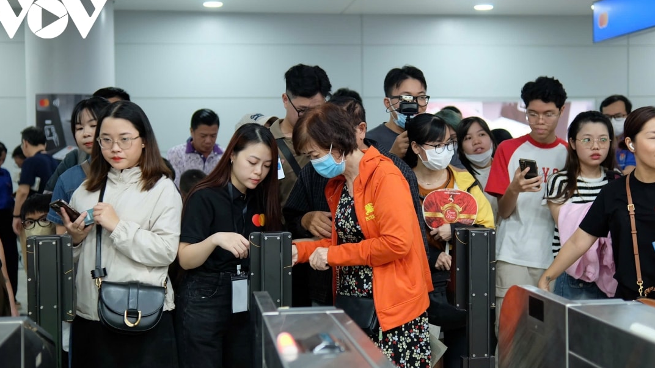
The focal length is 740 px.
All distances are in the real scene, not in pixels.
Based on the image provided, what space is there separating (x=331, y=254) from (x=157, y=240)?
0.68 m

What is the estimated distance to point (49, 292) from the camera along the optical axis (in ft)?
9.11

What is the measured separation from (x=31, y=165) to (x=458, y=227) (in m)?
4.25

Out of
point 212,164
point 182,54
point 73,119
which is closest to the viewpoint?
point 73,119

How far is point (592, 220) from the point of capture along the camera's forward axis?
3.19 meters

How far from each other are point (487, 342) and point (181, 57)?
21.1 ft

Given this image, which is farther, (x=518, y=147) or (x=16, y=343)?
(x=518, y=147)

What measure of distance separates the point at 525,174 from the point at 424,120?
1.94ft

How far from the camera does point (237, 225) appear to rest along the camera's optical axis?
3.11 m

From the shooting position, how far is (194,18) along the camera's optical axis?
867 cm

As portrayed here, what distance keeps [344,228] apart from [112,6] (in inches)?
232

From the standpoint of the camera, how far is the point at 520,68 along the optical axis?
9.13 m

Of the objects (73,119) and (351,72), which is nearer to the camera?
(73,119)

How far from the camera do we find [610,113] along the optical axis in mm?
6068

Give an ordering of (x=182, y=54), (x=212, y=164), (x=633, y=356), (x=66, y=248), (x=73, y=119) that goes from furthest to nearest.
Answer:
(x=182, y=54)
(x=212, y=164)
(x=73, y=119)
(x=66, y=248)
(x=633, y=356)

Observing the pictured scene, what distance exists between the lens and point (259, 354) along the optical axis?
2.45 metres

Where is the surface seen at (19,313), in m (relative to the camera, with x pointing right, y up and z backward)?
(-2.39, -1.01, -5.77)

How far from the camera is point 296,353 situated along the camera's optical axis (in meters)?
1.92

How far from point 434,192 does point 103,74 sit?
498 cm

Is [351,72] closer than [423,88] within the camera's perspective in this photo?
No

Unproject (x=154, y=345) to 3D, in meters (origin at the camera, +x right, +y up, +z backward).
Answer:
(-0.69, -0.65, -2.97)

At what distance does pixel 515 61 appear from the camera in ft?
30.0

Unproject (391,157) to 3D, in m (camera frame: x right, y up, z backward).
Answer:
(0.29, 0.12, -3.29)
